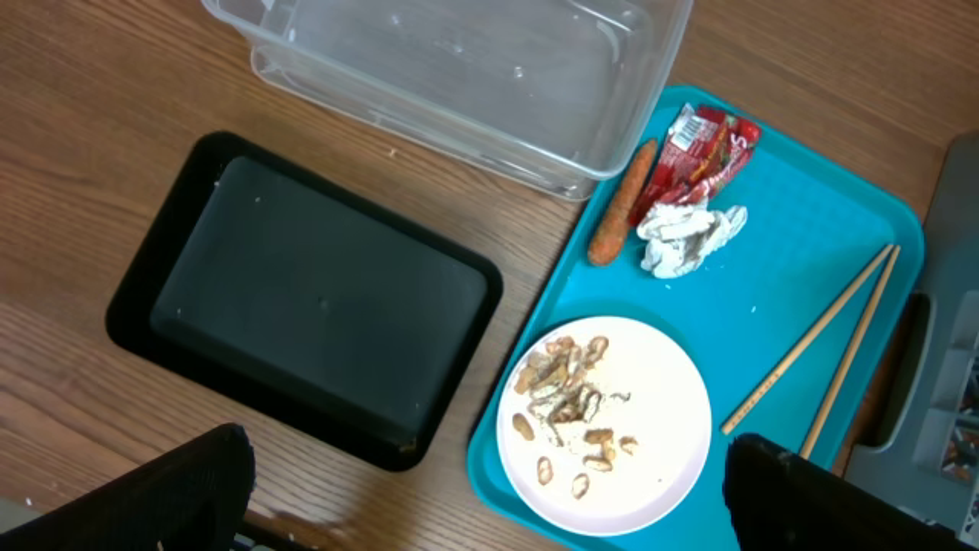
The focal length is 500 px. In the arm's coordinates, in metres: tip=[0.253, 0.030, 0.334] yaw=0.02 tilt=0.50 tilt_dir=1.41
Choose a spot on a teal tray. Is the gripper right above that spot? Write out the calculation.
Teal tray: pixel (739, 308)
Spot straight below the gripper: (449, 330)
Error right in the image ≈ 0.264 m
Error up in the image ≈ 0.021 m
Image right, in the arm's axes = (cos(yaw), sin(yaw)) = (cos(0.02), sin(0.02)) = (1.000, 0.020)
Image up, in the arm's axes = (-sin(yaw), cos(yaw)) = (-0.020, 1.000)
Move = error right × image right + error up × image up = 0.264 × (1.000, 0.020) + 0.021 × (-0.020, 1.000) = (0.264, 0.026) m
Goal = tip + move = (0.253, 0.030) + (0.264, 0.026) = (0.517, 0.056) m
Distance to move = √(0.264² + 0.026²) = 0.265 m
Lined up (within 0.02 m)? 0.265 ≥ 0.02, so no
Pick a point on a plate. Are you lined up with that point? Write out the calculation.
Plate: pixel (647, 368)
Spot straight below the gripper: (449, 330)
Error right in the image ≈ 0.173 m
Error up in the image ≈ -0.031 m
Image right, in the arm's axes = (cos(yaw), sin(yaw)) = (cos(0.02), sin(0.02)) = (1.000, 0.020)
Image up, in the arm's axes = (-sin(yaw), cos(yaw)) = (-0.020, 1.000)
Move = error right × image right + error up × image up = 0.173 × (1.000, 0.020) + (-0.031) × (-0.020, 1.000) = (0.174, -0.028) m
Goal = tip + move = (0.253, 0.030) + (0.174, -0.028) = (0.427, 0.002) m
Distance to move = √(0.174² + (-0.028)²) = 0.176 m
Lined up (within 0.02 m)? 0.176 ≥ 0.02, so no
